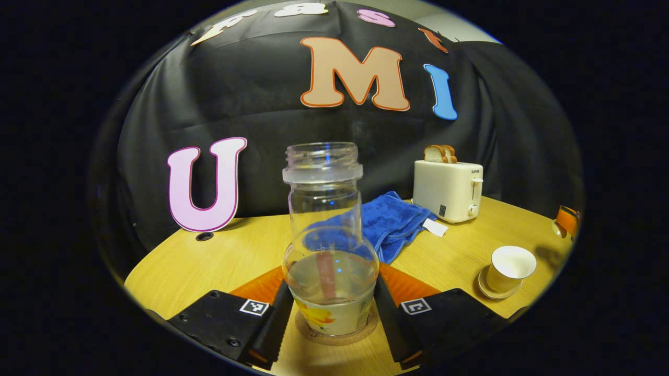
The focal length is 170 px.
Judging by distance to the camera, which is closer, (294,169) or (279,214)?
(294,169)

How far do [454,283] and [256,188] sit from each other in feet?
1.916

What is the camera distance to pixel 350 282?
0.083 meters

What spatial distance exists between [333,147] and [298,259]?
73mm

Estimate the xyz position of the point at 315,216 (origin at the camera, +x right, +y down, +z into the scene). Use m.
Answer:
(-0.011, 0.015, 0.083)

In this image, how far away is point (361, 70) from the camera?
41.3cm

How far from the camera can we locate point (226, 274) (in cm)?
22.0

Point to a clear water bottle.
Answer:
(331,246)

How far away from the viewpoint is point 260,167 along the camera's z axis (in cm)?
49.2

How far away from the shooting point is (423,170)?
1.613ft

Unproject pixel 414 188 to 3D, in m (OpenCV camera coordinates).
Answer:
(0.278, -0.013, 0.553)

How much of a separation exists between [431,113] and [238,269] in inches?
32.79

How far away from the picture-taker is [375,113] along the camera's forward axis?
497mm

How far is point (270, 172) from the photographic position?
50.6 centimetres

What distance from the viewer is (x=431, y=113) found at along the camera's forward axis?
53.8 cm

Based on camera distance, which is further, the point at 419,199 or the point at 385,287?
the point at 419,199

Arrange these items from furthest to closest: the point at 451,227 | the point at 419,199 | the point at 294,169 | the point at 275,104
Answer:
the point at 419,199
the point at 275,104
the point at 451,227
the point at 294,169

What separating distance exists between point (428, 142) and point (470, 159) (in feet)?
0.960

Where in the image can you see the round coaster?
(335,340)
